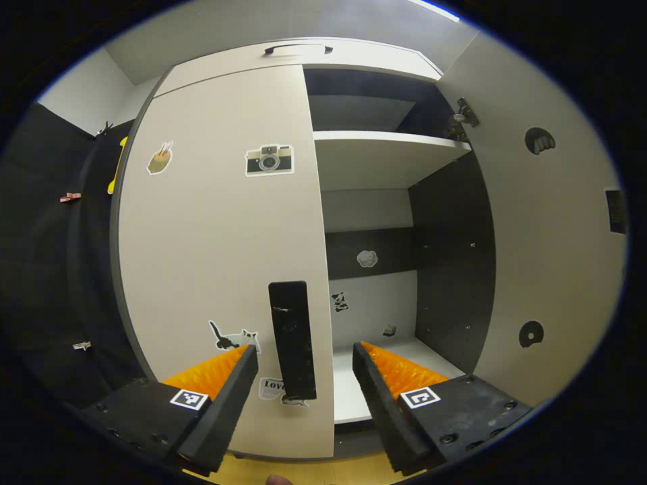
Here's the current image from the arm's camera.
What's the depth to the spot at pixel (344, 406), in metres? 0.266 m
From where this photo was taken, how far away is the spot at pixel (187, 139), in metres? 0.191 m
What distance is there between the spot at pixel (424, 248) and the spot at pixel (187, 139), in metres? 0.511 m
Estimate depth: the spot at pixel (133, 144). [metres] 0.181 m
The spot at pixel (213, 201) — depth, in metres? 0.193 m
Camera distance of the spot at pixel (192, 315), in metres? 0.185 m
